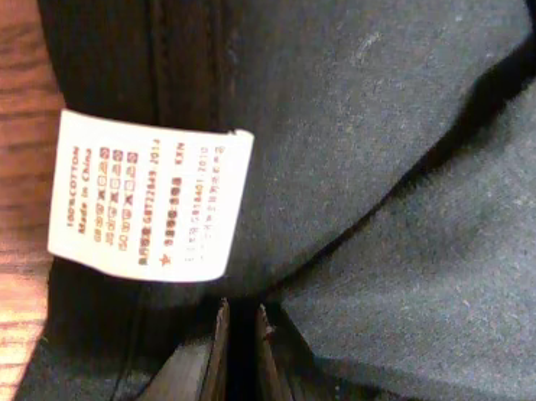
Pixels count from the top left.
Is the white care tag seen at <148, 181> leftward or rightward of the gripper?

Left

